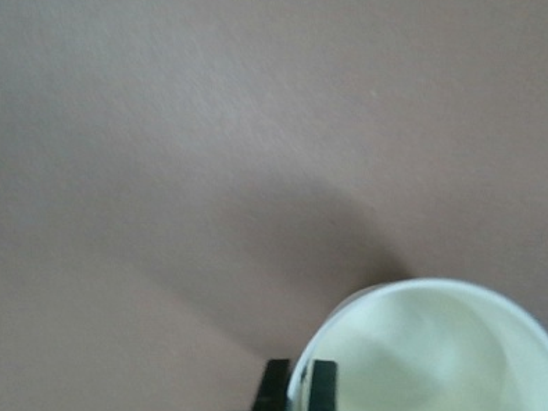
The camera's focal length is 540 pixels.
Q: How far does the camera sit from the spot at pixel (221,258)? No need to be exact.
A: It's roughly 23 cm from the lens.
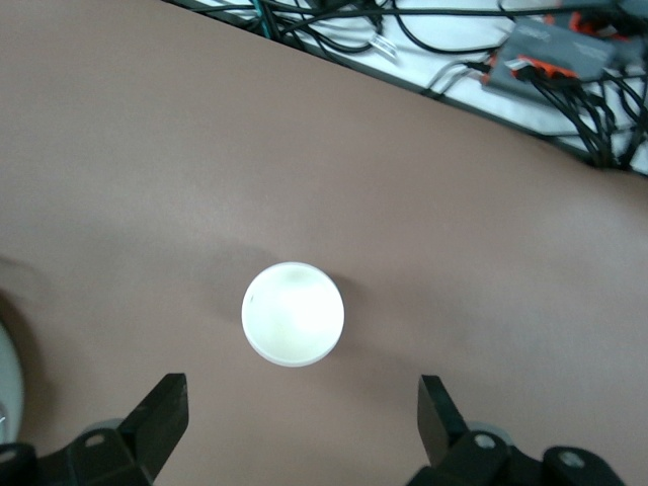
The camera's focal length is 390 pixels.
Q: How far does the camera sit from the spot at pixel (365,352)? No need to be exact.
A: It's roughly 38 cm from the lens.
